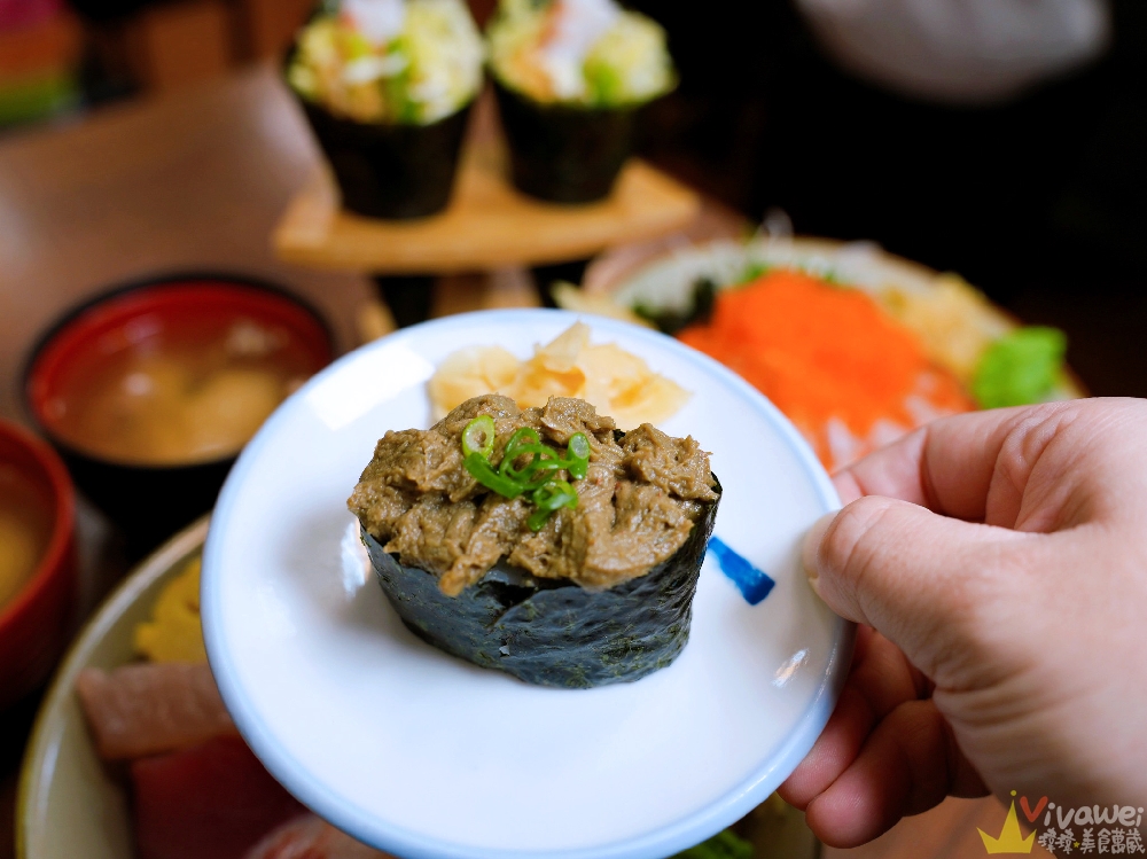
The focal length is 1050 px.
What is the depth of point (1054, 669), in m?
0.180
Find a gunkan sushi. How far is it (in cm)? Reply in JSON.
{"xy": [540, 539], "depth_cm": 18.8}
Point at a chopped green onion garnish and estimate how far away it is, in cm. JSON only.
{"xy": [529, 473], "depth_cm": 19.1}
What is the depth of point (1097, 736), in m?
0.180
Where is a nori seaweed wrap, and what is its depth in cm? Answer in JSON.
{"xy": [544, 602], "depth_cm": 18.8}
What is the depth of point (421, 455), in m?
0.194
